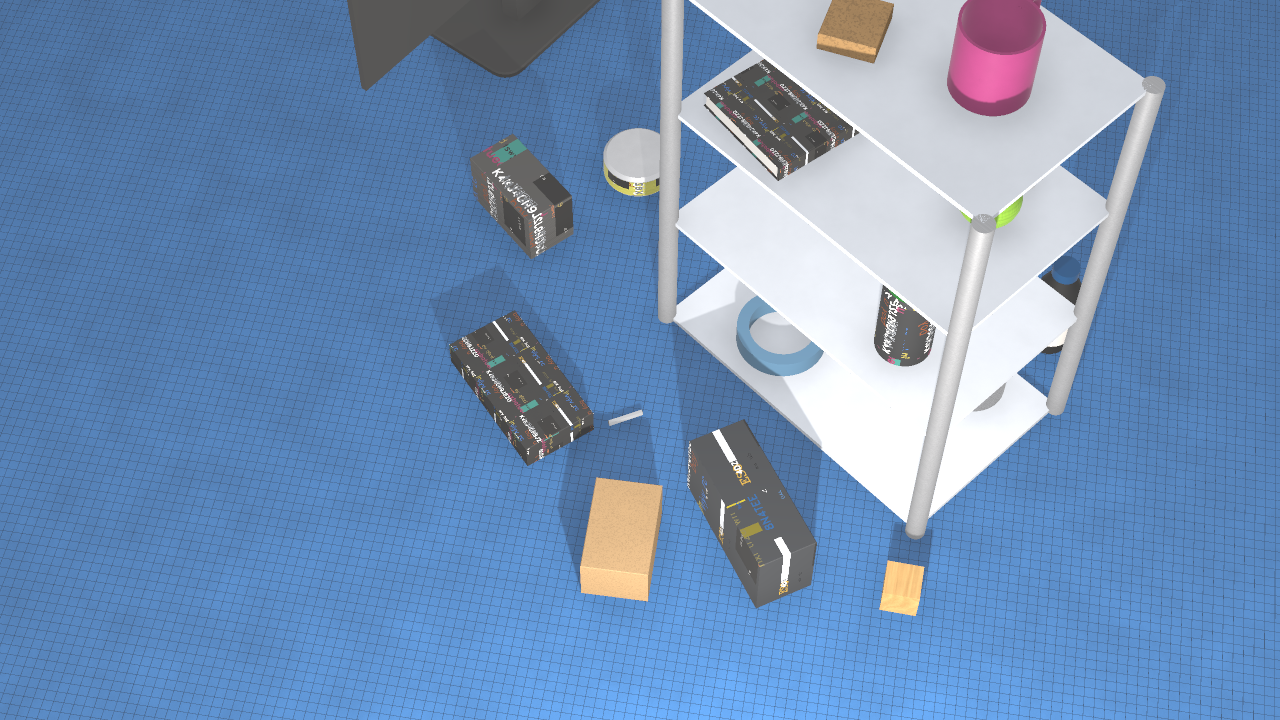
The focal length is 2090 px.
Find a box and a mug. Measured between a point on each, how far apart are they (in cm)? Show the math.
Box: pixel (751, 513), depth ≈ 218.3 cm
Mug: pixel (992, 71), depth ≈ 184.2 cm
Gap in the image plane ≈ 45.8 cm
Depth gap = 218.3 − 184.2 = 34.1 cm
Total distance = √(gap in the image plane² + depth gap²) = √(45.8² + 34.1²) = 57.1 cm
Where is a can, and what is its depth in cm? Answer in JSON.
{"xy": [633, 162], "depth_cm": 252.1}
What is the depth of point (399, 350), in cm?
241.2
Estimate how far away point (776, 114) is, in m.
2.103
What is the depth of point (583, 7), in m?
2.696
